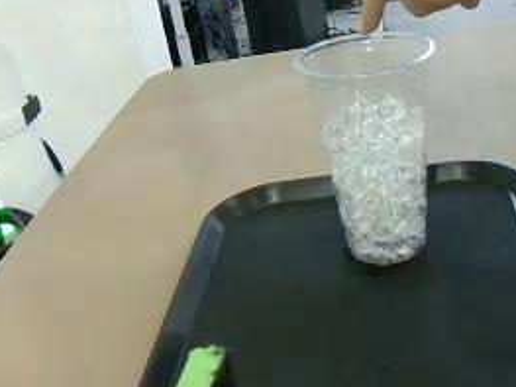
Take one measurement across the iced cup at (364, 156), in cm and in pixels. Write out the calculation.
Real size ≈ 15.0 cm
Endpoints: (364, 36), (364, 262)
Size in pixels = 262 − 36 = 226 px
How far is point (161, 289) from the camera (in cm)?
49.0
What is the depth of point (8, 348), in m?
0.446
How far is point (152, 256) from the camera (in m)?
0.539
